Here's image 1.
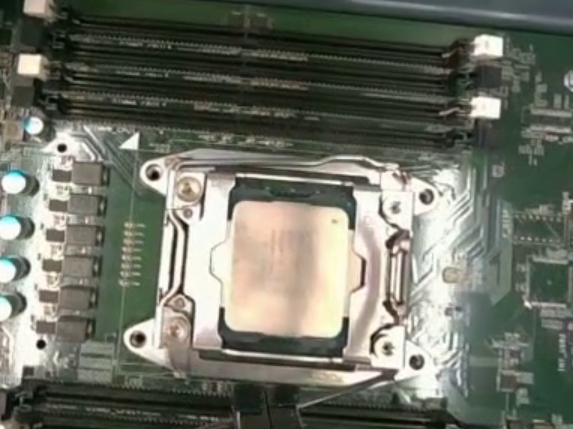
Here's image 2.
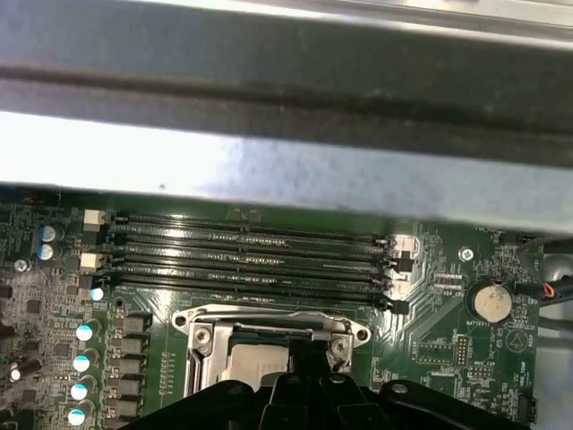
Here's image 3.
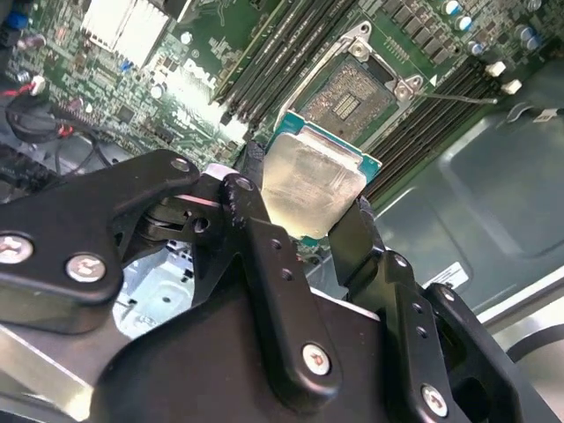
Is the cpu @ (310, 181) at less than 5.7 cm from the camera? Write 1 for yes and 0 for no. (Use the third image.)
0

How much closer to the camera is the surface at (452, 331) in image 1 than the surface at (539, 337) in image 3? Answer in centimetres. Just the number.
9.9

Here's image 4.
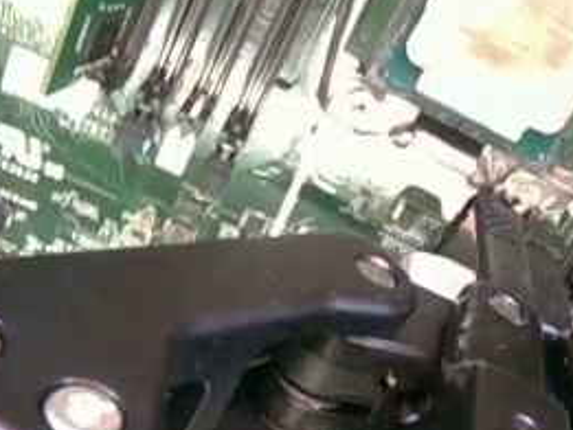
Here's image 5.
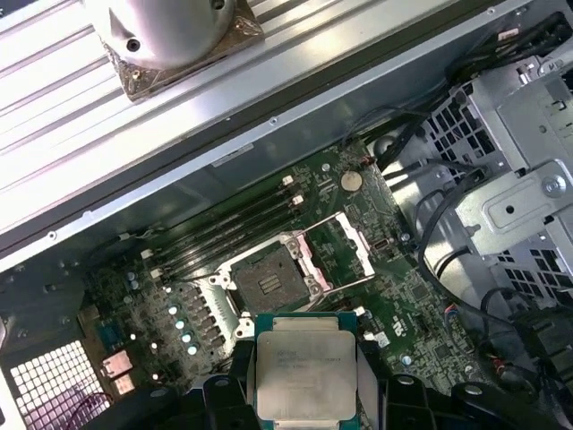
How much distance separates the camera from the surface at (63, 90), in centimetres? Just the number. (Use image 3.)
26.4

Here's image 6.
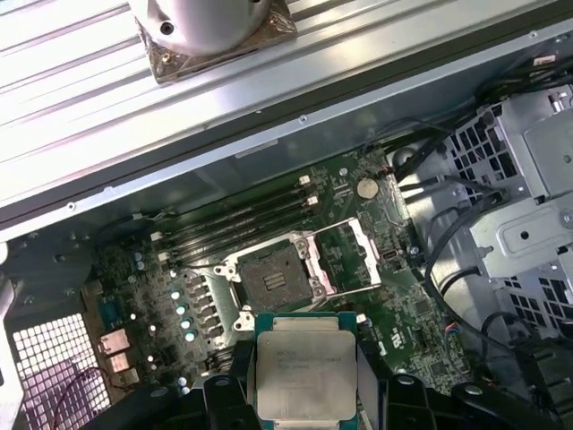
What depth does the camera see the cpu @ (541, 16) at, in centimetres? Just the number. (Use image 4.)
19.3

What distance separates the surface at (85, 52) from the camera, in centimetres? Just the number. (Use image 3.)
24.8

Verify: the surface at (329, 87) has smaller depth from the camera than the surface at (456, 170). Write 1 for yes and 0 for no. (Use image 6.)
1

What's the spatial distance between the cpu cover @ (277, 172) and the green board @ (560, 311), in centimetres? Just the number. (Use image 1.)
10.9

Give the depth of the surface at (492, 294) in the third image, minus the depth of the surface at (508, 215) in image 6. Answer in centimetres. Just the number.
-6.5

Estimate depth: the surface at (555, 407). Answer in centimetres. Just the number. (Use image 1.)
21.5

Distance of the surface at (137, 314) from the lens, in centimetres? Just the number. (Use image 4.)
8.6

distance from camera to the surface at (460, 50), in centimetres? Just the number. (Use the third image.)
24.7

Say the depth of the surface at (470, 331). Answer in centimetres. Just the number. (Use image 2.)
18.8

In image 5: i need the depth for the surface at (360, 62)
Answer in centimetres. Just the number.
19.8

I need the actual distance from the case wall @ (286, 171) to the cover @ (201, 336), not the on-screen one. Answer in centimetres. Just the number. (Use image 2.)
16.1

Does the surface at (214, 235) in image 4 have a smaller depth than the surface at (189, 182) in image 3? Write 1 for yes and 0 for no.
0

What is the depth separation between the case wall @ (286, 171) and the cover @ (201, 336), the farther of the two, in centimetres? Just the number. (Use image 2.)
14.2

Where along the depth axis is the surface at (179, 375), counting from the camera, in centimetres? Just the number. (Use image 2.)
18.1

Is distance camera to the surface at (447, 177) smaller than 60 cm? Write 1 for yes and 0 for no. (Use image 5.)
1

